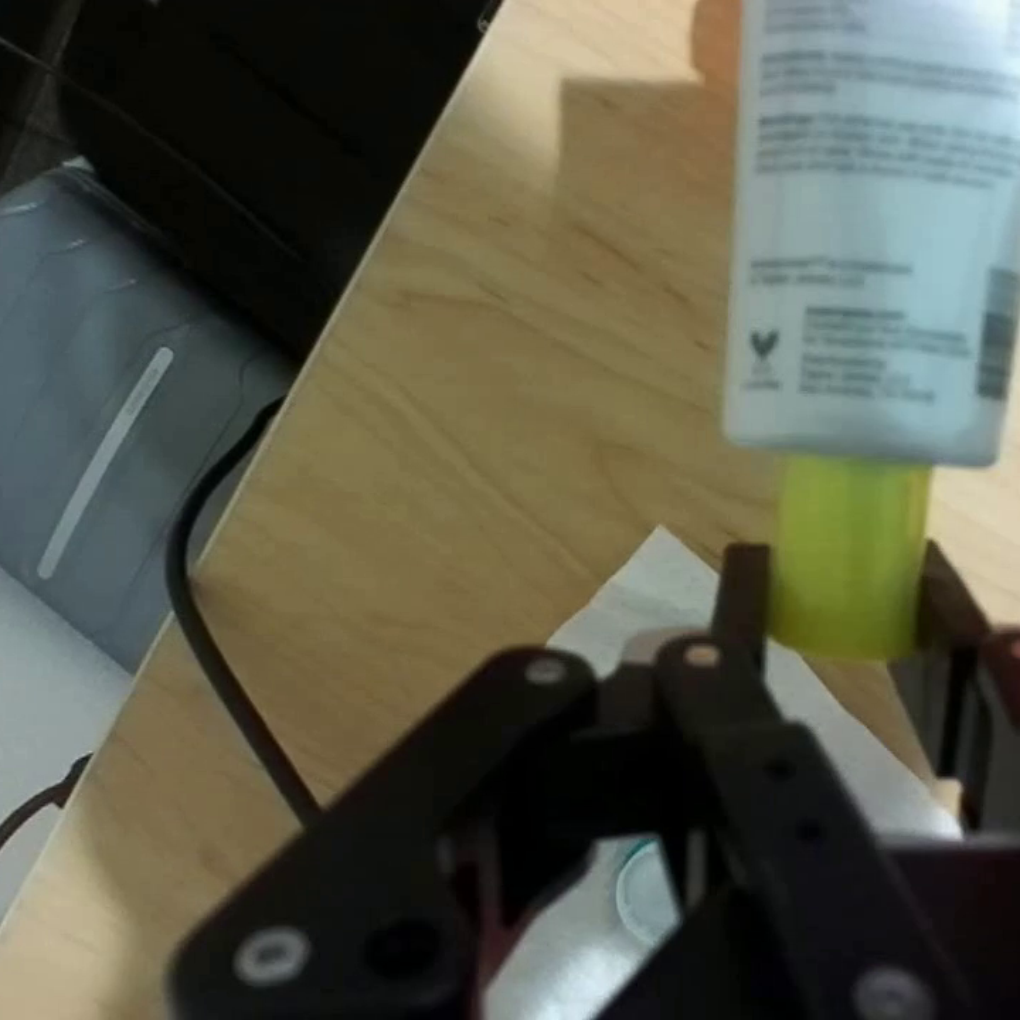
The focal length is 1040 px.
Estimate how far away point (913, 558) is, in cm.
15.6
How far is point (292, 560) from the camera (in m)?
0.300
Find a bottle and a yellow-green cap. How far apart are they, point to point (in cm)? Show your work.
Bottle: at (898, 89), depth ≈ 13.8 cm
Yellow-green cap: at (847, 550), depth ≈ 15.2 cm
Difference across the image ≈ 6.2 cm
Depth difference = 15.2 - 13.8 = 1.4 cm
Straight-line distance = sqrt(difference across the image^2 + depth difference^2) = sqrt(6.2^2 + 1.4^2) = 6.4 cm
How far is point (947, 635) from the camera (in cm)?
14.5
